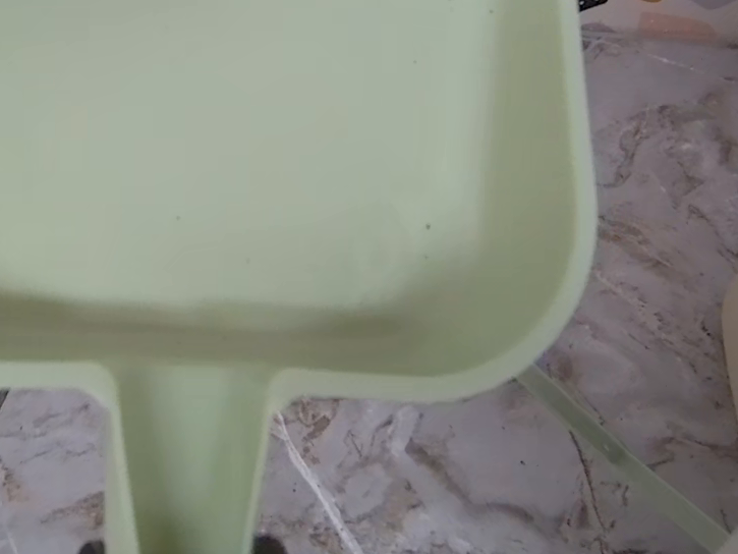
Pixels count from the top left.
1. If you measured straight from the pale green dustpan at pixel x=137, y=29 to the spot at x=529, y=456 with a ruler, what would you get, in centimeters?
37.0 cm.
2. How much distance separates the camera from the pale green dustpan at pixel x=137, y=29, in centimeters?
11.5 cm.
3. Camera distance of the spot at x=430, y=141, in centimeters?
13.6 cm.
